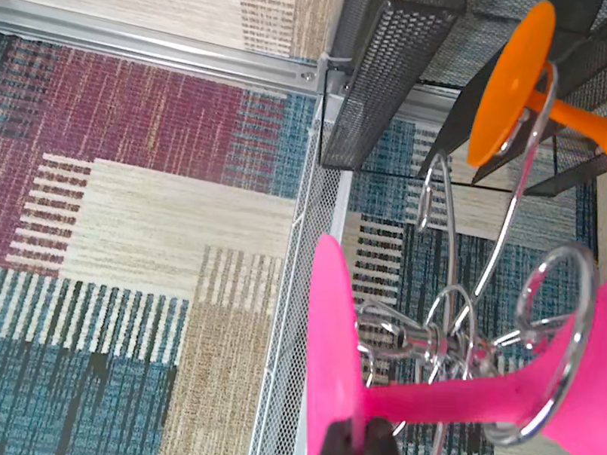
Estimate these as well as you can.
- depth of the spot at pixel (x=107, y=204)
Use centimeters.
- 66.3 cm.
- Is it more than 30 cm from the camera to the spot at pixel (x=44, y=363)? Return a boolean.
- True
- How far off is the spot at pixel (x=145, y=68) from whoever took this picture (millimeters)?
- 700 mm.
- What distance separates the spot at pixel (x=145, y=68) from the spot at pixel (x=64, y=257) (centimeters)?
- 24.8 cm.
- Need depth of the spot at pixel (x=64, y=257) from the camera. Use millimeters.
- 647 mm.
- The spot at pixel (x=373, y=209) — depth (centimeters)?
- 69.0 cm.
